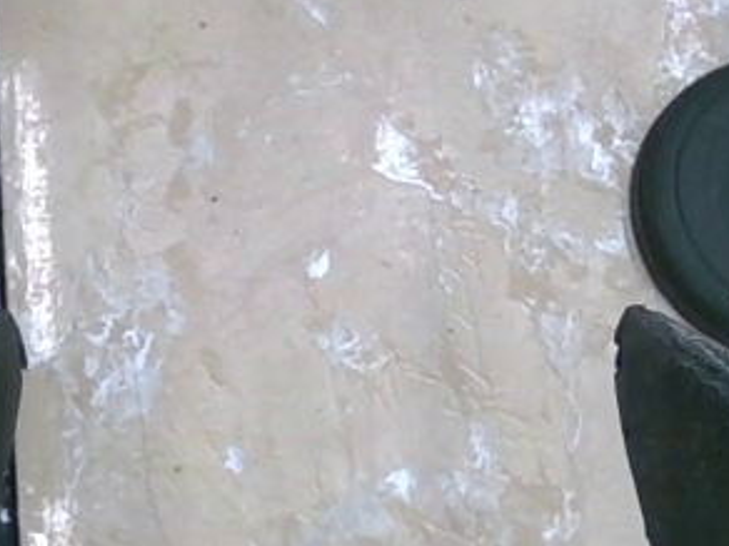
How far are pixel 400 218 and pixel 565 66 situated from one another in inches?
3.27

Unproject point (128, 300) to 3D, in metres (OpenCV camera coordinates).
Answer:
(-0.081, 0.009, 0.369)

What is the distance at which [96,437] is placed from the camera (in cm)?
35.7

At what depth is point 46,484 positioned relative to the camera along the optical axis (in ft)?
1.16

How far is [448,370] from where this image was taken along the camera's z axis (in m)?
0.36

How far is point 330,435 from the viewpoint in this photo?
0.36 meters

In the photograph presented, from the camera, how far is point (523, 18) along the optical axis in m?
0.40

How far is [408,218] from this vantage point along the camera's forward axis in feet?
1.23

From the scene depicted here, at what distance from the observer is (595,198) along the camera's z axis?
1.235 ft

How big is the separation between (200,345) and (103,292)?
3.9cm

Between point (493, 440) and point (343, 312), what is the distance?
0.06 metres

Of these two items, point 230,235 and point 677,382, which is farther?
point 230,235

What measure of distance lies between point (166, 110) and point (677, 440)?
29.4 cm

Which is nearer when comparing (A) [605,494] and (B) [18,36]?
(A) [605,494]

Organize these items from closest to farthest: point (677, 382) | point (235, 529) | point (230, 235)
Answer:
point (677, 382)
point (235, 529)
point (230, 235)

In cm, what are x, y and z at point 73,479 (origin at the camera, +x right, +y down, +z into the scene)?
(-9.5, 6.7, 35.3)

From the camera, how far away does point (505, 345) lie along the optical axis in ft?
1.19

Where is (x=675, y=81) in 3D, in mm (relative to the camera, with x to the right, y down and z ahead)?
(111, -69, 388)

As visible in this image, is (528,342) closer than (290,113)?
Yes

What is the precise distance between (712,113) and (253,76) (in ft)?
0.53

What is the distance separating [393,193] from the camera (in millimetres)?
378

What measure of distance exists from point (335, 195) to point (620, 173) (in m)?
0.10

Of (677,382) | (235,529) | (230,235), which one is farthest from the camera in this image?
(230,235)
